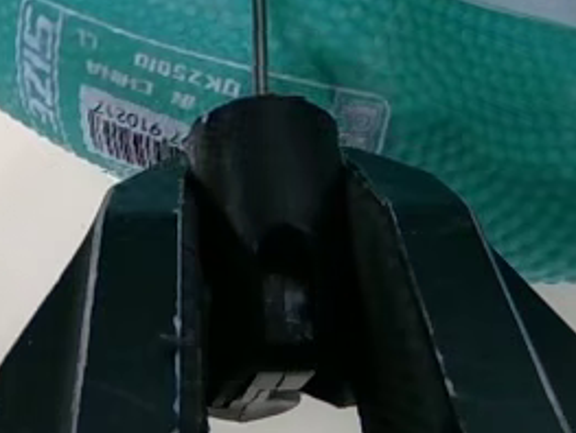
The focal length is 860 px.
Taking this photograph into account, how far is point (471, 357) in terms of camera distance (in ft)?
0.22

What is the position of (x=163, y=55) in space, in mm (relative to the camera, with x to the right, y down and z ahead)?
(-17, -22, 117)

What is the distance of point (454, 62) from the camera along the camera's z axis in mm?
107

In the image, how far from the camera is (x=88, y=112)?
12.5cm

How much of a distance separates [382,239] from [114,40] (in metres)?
0.06

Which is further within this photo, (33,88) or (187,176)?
(33,88)

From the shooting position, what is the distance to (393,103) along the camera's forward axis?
0.11 m

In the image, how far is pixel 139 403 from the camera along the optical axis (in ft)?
0.20

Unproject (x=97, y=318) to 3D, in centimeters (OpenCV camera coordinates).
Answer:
(-1.5, 0.8, 6.7)

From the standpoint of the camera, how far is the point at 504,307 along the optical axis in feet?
0.23

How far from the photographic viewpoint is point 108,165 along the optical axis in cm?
12.7

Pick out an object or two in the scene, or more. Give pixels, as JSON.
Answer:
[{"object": "needle", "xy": [259, 16]}]

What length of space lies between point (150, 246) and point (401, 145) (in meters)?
0.05

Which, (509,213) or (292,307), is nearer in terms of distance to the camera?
(292,307)

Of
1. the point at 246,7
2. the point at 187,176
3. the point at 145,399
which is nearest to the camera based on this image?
the point at 145,399

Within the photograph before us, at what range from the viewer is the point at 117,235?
0.08 m

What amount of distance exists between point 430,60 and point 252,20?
0.91 inches
